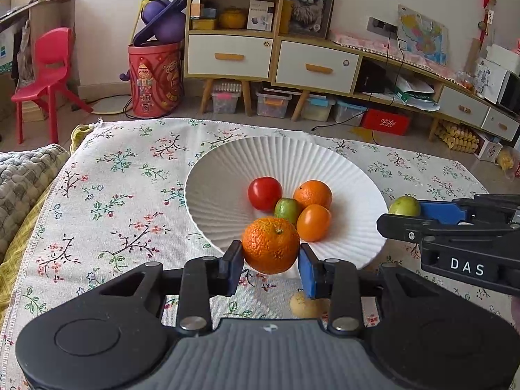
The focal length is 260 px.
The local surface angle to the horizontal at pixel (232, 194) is 24°.
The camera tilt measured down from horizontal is 42°.
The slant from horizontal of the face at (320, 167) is 29°.
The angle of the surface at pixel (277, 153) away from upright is 63°.
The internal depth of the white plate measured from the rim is 3.1cm.
